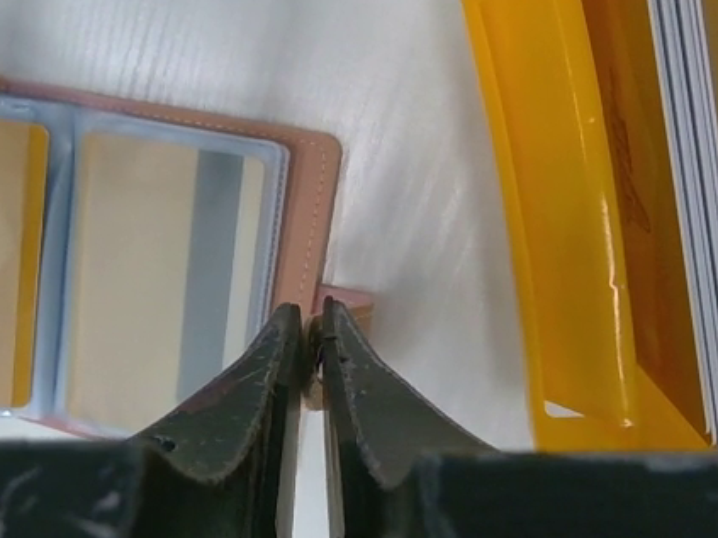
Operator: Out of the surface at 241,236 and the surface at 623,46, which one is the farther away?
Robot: The surface at 241,236 sits farther back.
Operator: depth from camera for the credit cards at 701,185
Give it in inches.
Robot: Estimated at 4.5 inches.
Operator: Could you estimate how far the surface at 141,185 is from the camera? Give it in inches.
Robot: 6.9 inches or so.
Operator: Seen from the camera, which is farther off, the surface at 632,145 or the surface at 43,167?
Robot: Looks like the surface at 43,167.
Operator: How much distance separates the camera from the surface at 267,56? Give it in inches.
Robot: Approximately 6.9 inches.
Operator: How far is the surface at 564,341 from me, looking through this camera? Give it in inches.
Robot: Estimated at 5.6 inches.
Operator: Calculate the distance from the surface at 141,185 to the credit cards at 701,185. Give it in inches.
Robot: I'd say 5.2 inches.
